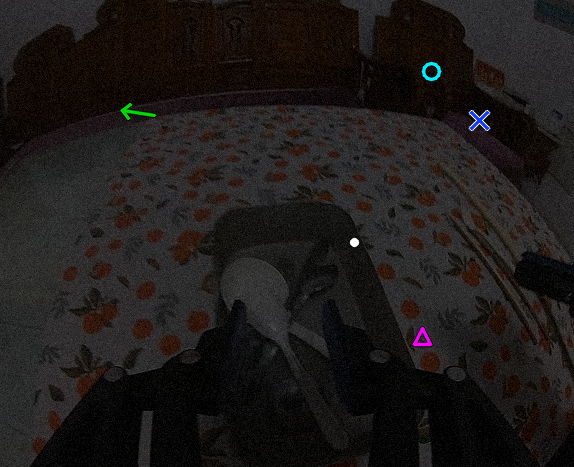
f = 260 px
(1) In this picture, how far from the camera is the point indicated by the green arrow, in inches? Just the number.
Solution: 38.2
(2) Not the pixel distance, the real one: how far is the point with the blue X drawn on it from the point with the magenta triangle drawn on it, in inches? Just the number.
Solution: 62.4
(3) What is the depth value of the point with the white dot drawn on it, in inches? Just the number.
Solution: 8.9
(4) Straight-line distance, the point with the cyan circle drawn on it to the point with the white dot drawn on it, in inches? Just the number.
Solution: 58.7
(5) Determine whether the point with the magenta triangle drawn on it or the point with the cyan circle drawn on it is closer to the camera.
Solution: point with the magenta triangle drawn on it
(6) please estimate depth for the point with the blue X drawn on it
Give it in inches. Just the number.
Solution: 44.8
